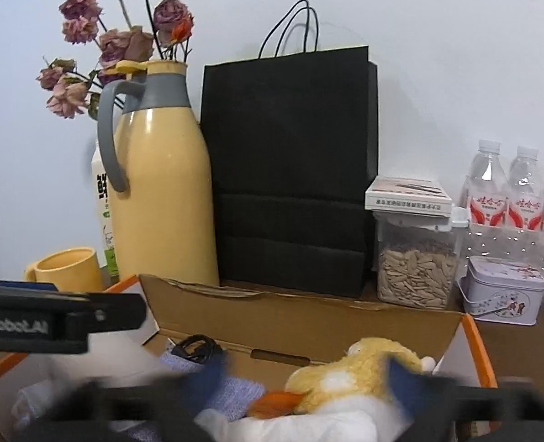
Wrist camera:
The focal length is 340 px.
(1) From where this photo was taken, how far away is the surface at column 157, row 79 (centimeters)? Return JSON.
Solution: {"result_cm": 36.8}
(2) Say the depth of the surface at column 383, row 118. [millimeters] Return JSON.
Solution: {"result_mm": 486}
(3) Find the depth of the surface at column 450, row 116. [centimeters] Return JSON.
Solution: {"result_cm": 44.3}
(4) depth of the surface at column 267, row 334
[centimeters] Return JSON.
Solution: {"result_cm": 30.1}
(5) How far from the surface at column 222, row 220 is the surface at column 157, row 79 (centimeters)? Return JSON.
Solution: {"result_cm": 22.8}
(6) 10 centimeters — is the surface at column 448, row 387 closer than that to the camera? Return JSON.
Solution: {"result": true}
